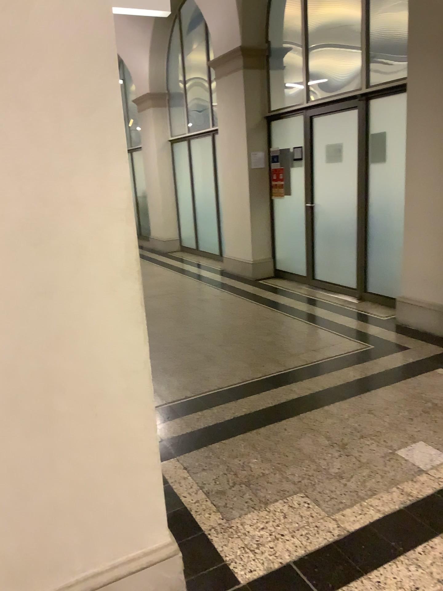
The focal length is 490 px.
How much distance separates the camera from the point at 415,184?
427 centimetres

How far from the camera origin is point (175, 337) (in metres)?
4.67

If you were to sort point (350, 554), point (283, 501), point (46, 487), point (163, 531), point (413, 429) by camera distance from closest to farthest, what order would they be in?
point (46, 487)
point (163, 531)
point (350, 554)
point (283, 501)
point (413, 429)

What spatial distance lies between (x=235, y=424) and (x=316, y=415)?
0.50 m

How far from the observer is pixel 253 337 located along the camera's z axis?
14.9ft

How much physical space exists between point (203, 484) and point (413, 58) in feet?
12.0

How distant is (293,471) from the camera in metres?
2.49

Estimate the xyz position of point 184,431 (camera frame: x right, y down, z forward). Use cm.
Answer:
(-21, 85, 294)

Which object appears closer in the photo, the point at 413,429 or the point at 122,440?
the point at 122,440

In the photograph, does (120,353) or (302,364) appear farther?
(302,364)

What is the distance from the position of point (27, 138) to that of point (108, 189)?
0.25 meters

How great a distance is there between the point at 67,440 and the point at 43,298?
1.48 feet

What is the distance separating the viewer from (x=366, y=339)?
14.0 feet

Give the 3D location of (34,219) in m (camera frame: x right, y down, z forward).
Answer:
(-0.51, -0.19, 1.34)

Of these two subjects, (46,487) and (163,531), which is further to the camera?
(163,531)

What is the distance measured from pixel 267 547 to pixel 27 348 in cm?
129

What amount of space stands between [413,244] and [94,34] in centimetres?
373

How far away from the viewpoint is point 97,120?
4.48ft

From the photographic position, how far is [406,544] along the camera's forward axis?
1.95m

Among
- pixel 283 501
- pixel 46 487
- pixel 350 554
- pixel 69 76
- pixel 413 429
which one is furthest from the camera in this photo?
pixel 413 429

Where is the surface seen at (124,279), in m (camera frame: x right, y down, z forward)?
(-0.29, -0.03, 1.48)

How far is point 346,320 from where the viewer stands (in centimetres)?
479

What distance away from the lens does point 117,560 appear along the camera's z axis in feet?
5.37
